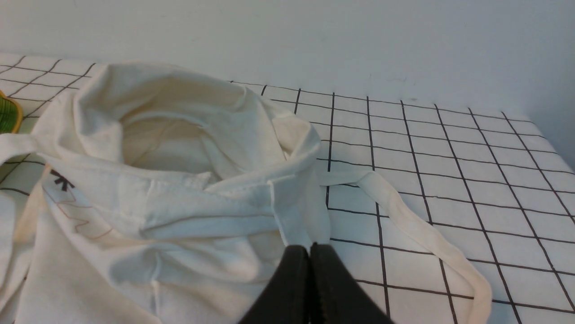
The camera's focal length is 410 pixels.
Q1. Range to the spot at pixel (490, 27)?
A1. 524 mm

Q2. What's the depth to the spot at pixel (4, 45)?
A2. 574 mm

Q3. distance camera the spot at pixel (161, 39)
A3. 559 mm

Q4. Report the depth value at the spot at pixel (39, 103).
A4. 486 mm

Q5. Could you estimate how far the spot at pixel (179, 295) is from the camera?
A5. 256 mm

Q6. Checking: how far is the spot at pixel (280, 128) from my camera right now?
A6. 393 mm

